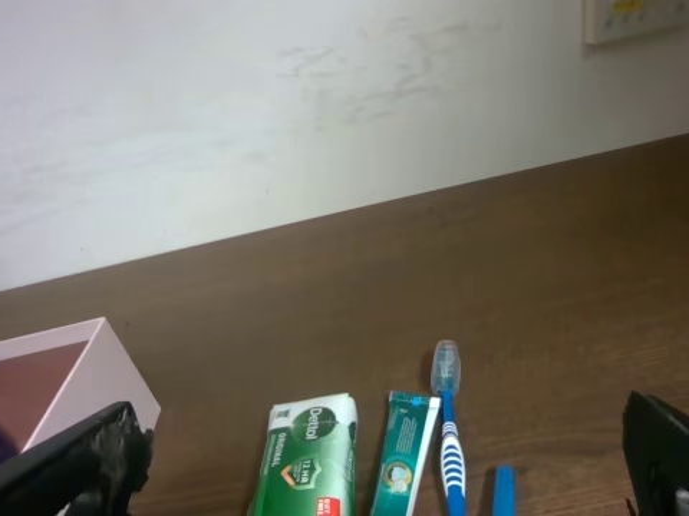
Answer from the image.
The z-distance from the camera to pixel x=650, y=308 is 34.0 cm.
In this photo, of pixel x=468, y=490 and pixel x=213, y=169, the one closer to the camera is pixel x=468, y=490.
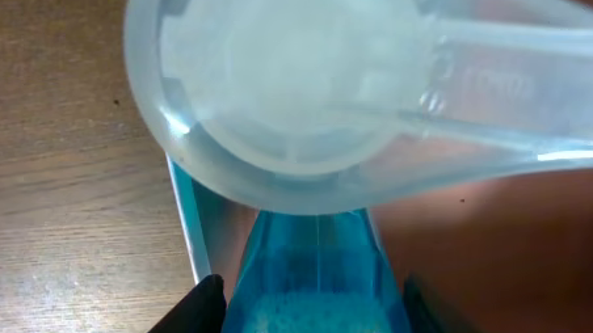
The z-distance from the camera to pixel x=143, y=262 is 24.6 cm.
